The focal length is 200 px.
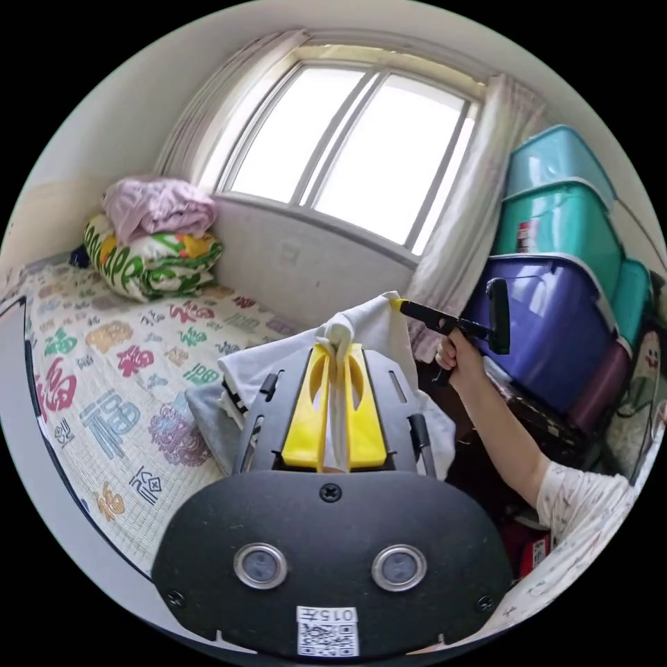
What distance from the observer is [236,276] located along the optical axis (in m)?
1.56

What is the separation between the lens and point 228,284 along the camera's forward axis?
62.74 inches

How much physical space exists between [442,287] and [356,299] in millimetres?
626

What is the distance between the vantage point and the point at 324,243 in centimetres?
131.8

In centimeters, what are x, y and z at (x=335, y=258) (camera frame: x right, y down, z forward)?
(-0.7, -60.6, 135.0)

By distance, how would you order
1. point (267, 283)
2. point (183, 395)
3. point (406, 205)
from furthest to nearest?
1. point (267, 283)
2. point (406, 205)
3. point (183, 395)

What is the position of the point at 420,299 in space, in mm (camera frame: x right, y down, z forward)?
(487, -248, 1074)

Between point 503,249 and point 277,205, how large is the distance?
5.031ft

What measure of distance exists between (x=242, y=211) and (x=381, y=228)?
44.98 inches

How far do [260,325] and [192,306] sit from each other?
51.4 centimetres

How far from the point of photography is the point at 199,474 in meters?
0.34

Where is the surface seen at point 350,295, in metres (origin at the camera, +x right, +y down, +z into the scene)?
(0.101, -0.345, 1.428)

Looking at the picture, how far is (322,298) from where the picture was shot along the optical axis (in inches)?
58.51

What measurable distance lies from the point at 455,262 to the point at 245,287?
63.35 inches

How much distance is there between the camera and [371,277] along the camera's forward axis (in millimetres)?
1362

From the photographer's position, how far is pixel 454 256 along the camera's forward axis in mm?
889

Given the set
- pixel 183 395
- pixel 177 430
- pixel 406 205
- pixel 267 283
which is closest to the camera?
pixel 177 430

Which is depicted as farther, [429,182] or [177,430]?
[429,182]

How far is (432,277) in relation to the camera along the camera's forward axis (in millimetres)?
991

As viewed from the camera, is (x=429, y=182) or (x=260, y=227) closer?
(x=429, y=182)

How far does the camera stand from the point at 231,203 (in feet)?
4.19

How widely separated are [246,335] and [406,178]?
59.78 inches

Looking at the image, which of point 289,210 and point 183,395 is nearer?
point 183,395
